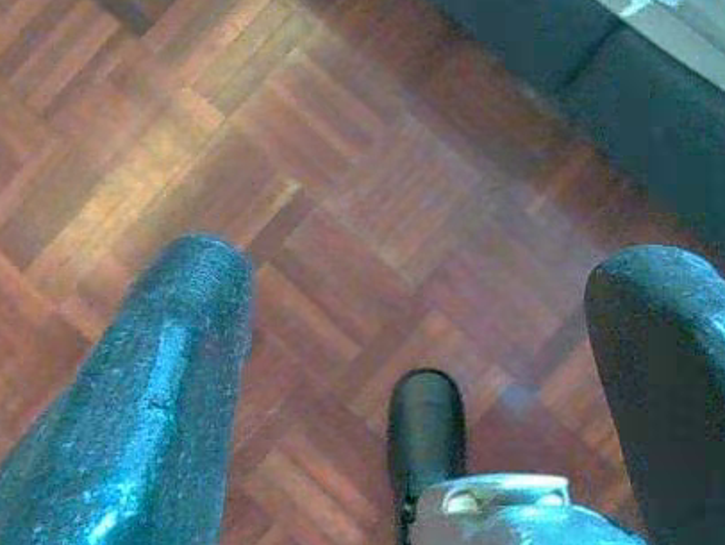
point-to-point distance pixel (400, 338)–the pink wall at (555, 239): not in frame
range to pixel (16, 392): 69.1 centimetres
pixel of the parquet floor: (58, 79)
